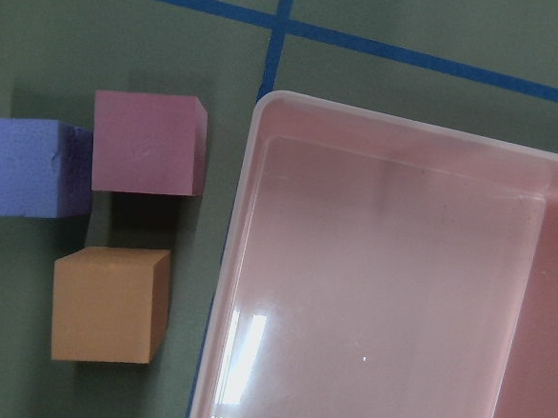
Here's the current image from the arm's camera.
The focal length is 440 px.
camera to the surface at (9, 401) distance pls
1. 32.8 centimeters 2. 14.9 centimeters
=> 1.
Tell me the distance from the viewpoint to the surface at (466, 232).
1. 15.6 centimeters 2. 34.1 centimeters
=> 2.
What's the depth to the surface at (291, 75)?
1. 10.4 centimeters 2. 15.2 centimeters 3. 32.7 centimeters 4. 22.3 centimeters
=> 3.
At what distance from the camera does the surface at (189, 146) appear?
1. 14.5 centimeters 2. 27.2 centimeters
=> 2.
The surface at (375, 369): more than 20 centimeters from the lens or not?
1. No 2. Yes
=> 2.
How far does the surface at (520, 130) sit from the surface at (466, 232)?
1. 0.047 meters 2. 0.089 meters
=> 2.
